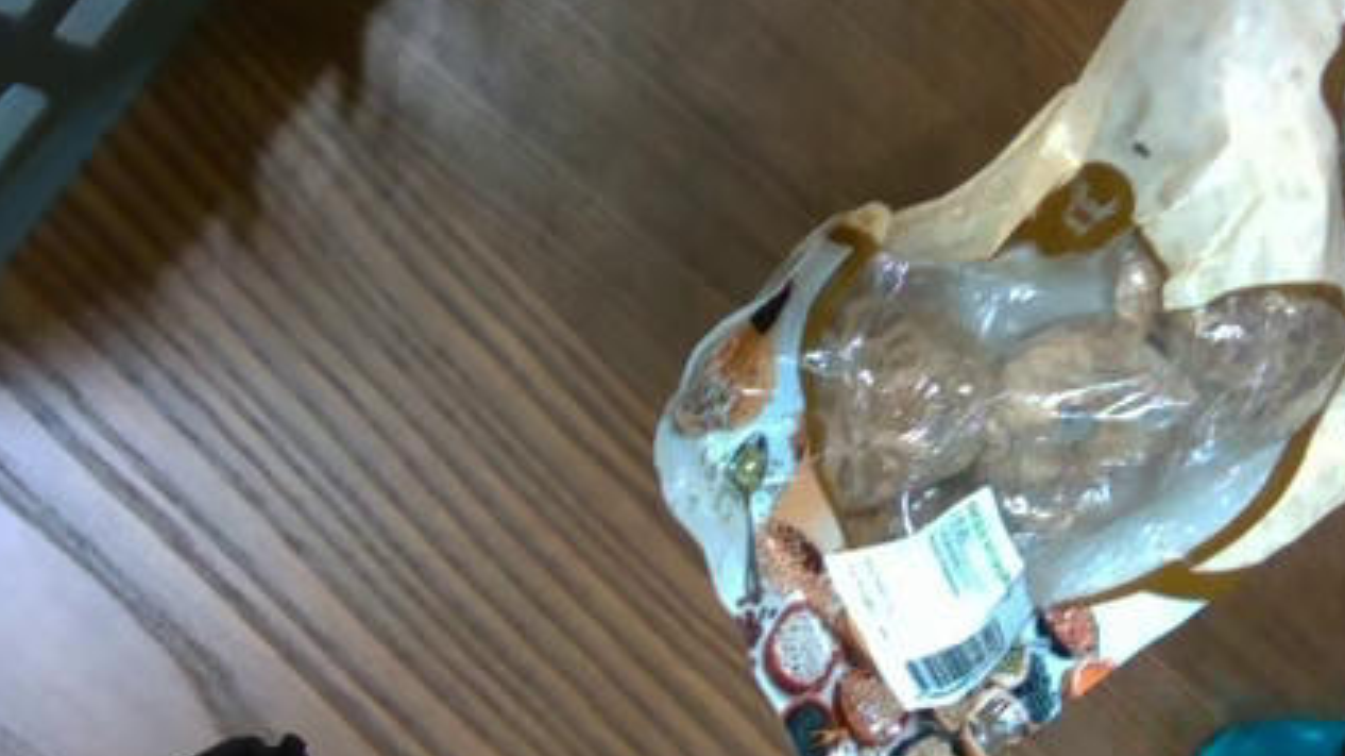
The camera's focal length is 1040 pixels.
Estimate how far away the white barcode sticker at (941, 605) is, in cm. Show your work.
Physical size ≈ 3.7 cm
Opposite edges: (866, 639), (1020, 571)
Size in the image = √((1020 − 866)² + (639 − 571)²) = 168 px
Distance from the camera = focal length × physical size ÷ size in the image = 1040 × 3.7 ÷ 168 = 22.9 cm
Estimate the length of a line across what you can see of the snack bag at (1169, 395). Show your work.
Physical size ≈ 11.8 cm
Opposite edges: (998, 159), (1279, 546)
Size in the image = √((1279 − 998)² + (546 − 159)²) = 478 px
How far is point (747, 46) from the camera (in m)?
0.231
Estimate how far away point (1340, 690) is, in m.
0.262
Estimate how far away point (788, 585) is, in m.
0.224
